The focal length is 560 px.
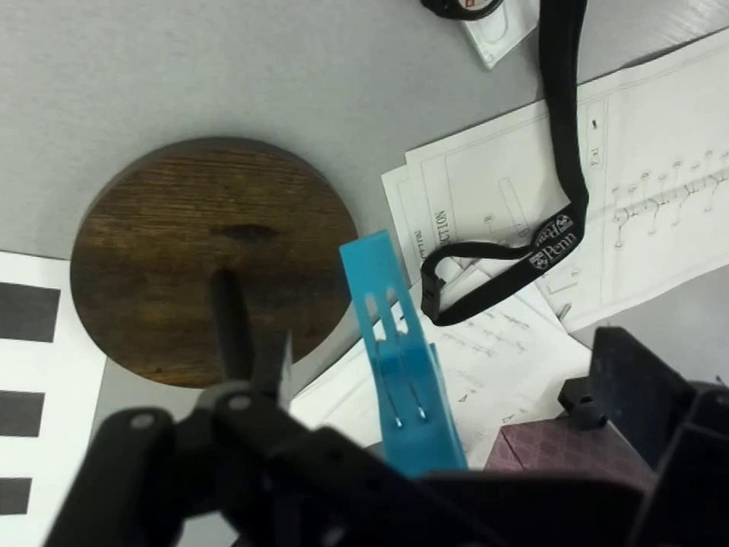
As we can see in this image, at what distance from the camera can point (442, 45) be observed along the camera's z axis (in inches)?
12.06

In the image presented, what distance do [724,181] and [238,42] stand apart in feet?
1.217

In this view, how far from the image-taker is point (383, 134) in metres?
0.324

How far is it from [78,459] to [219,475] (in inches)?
12.98

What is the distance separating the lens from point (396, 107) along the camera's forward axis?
0.317m

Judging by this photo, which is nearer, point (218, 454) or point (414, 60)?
point (218, 454)

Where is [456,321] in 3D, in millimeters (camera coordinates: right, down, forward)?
(66, 35, 406)

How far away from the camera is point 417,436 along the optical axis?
19.1 cm

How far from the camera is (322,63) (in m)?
0.291

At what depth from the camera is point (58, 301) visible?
314 mm

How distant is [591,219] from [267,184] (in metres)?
0.243

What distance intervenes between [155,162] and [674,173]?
13.96 inches

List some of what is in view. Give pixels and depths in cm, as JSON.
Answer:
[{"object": "clip", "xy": [404, 380], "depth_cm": 20.1}, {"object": "pole", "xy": [231, 318], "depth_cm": 28.5}]

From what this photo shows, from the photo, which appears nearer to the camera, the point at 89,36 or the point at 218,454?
the point at 218,454

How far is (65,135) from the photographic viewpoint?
0.883 feet

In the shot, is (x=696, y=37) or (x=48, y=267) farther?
(x=696, y=37)

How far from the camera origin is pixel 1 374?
0.327 metres

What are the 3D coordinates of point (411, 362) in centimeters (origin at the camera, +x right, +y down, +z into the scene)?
(1.7, 3.2, 20.4)
